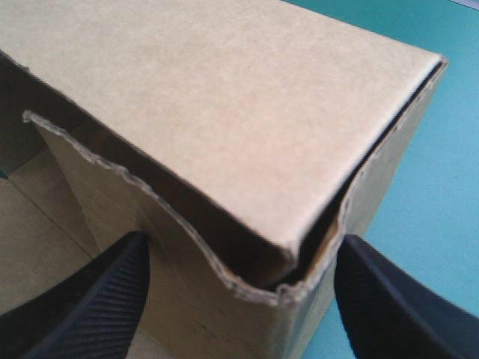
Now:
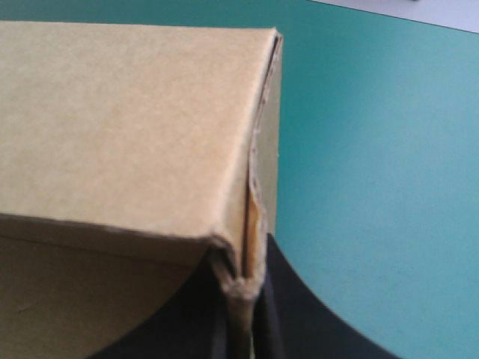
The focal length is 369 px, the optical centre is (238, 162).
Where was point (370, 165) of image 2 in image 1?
[448, 156]
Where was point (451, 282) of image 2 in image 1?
out of view
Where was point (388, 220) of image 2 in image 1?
[461, 213]
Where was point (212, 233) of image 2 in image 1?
moved
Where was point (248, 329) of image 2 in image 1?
on the gripper
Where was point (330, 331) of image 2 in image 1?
on the gripper
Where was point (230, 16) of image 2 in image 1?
out of view
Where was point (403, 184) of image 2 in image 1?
out of view
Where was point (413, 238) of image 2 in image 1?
out of view
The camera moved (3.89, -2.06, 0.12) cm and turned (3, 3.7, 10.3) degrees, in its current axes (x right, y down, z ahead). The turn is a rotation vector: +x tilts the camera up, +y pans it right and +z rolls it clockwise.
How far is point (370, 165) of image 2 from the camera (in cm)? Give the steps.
Match in image 1: (448, 156)
Lens distortion: small
Corrected for the turn = (448, 156) rotated by (-3, -3.7, -10.3) degrees = (415, 141)
Disparity in x = 415 - 370 = 45 px
Pixels from centre = 415 - 238 = 177 px
Depth = (focal length * move right - pixels from centre * move ahead) / disparity = (369 * 3.89 - 177 * 0.12) / 45 = (1435.41 - 21.24) / 45 = 1414.17 / 45 = 31.4 cm
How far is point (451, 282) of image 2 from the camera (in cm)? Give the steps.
Match in image 1: out of view, so can't triangulate
Estimated depth: about 26.1 cm
